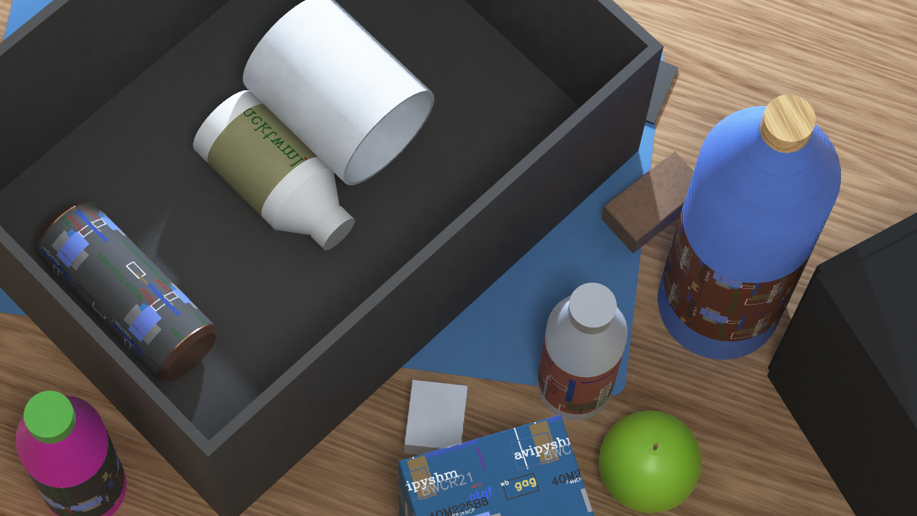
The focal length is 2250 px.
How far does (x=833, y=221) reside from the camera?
1612 mm

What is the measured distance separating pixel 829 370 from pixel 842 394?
18mm

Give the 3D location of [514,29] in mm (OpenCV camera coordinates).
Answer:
(41, -165, 1629)

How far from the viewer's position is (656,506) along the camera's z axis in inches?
58.76

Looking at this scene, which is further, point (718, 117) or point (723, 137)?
point (718, 117)

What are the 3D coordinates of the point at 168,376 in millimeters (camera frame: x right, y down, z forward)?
(-197, 81, 1527)

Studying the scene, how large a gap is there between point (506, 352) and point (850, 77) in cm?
33.3

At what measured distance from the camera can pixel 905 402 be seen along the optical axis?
4.438 ft

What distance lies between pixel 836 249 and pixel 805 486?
0.582 feet

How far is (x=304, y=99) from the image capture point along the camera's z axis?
60.19 inches

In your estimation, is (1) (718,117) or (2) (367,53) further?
(1) (718,117)

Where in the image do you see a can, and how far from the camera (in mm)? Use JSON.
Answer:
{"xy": [126, 291], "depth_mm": 1521}

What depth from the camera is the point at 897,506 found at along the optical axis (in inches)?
56.94

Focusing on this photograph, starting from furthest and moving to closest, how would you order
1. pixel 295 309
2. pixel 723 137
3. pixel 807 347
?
pixel 295 309, pixel 807 347, pixel 723 137

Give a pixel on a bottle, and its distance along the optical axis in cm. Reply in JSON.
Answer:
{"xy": [273, 170], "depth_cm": 155.0}

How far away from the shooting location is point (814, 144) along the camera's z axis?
4.362ft

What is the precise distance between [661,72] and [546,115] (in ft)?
0.303

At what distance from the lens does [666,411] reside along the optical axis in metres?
1.559

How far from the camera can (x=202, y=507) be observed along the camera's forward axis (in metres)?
1.527
